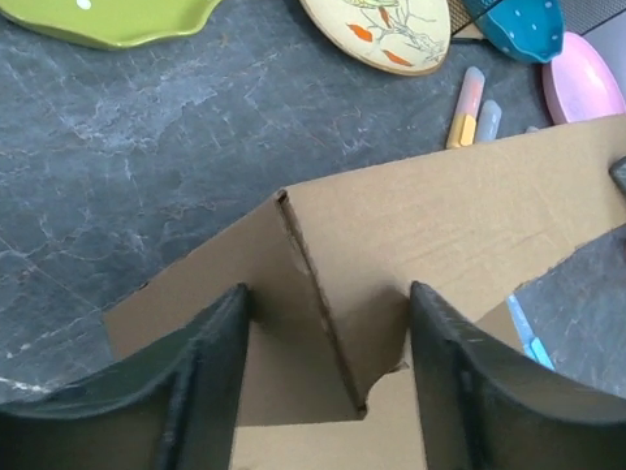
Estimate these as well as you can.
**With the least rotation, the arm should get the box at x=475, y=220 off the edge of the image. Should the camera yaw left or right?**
Left.

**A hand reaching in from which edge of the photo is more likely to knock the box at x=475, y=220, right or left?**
Right.

